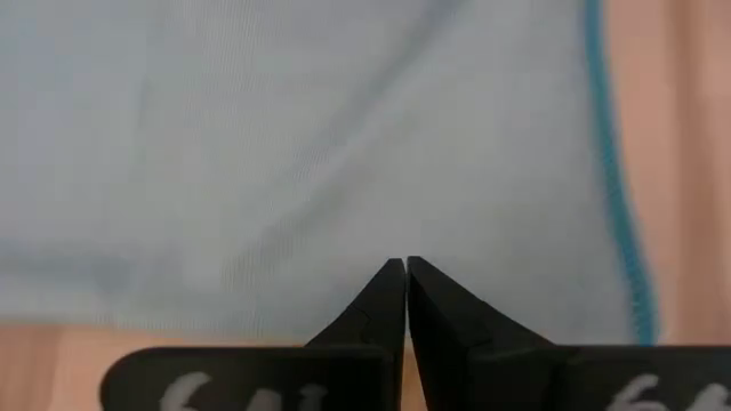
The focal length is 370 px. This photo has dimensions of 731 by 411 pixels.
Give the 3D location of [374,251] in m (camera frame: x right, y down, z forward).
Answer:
(0.002, 0.014, 0.126)

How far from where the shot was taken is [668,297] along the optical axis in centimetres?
11.0

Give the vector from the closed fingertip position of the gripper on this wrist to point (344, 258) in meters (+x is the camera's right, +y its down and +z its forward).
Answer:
(-0.018, -0.002, 0.017)

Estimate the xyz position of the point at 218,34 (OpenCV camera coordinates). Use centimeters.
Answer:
(-6.0, -7.0, 14.7)

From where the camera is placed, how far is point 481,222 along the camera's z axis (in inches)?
4.88

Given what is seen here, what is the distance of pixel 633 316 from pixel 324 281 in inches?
3.79

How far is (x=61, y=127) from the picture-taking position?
0.148 m

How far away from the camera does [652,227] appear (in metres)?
0.116

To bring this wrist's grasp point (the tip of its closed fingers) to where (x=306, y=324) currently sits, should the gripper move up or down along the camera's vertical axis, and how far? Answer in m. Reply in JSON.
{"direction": "down", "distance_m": 0.020}

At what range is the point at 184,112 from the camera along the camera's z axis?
0.143m

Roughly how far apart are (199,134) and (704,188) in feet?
0.577

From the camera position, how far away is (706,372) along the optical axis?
0.035 meters

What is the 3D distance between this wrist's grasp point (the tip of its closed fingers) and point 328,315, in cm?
3.3

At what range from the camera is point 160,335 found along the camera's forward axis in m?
0.130

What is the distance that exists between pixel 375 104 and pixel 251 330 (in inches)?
3.58

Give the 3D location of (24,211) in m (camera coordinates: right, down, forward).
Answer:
(-0.135, 0.001, 0.144)

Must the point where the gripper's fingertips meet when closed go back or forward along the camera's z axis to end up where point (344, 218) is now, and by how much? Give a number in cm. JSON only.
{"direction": "forward", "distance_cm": 2.0}

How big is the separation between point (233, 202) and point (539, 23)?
129 mm

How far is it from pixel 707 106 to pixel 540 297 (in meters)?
0.086

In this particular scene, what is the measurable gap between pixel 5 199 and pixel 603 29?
236 millimetres

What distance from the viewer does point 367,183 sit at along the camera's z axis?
13.1cm

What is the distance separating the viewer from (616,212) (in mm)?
119
